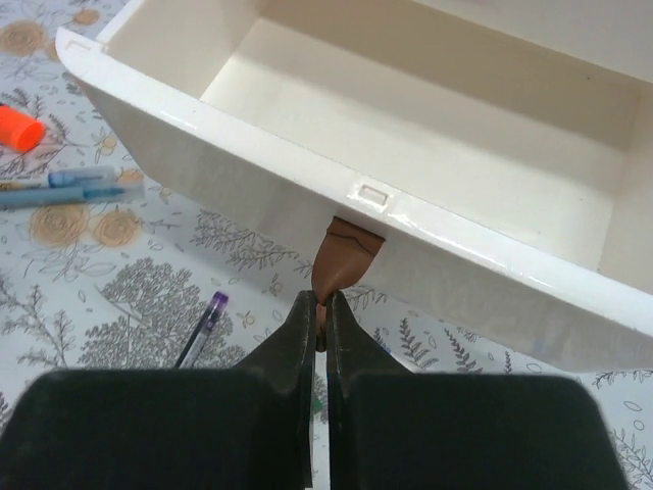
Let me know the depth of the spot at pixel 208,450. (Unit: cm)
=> 3.0 centimetres.
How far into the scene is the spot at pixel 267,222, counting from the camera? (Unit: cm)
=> 16.9 centimetres.
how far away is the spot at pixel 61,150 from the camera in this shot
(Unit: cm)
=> 30.1 centimetres.
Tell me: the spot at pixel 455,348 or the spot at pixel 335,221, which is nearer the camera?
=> The spot at pixel 335,221.
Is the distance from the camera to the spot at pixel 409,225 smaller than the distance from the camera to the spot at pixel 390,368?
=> No.
